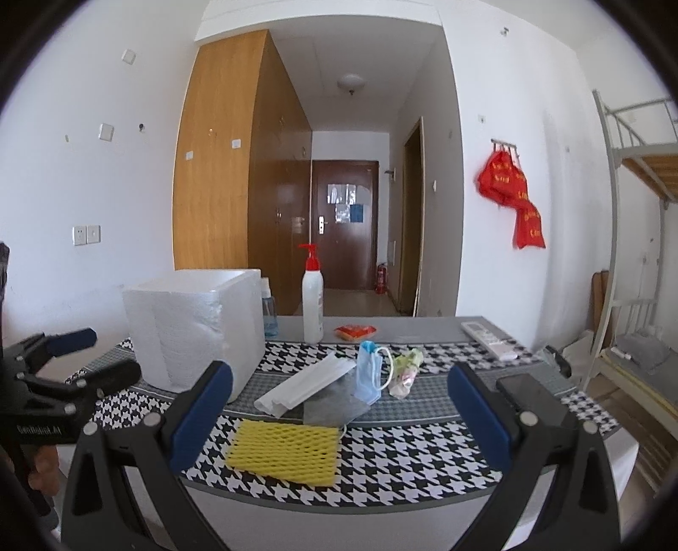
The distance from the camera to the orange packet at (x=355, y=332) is 0.53 m.
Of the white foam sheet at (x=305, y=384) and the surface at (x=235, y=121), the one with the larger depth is the surface at (x=235, y=121).
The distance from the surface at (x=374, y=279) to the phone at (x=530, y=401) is 3.84 m.
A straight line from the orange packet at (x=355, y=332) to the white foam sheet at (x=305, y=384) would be 0.25 m long.
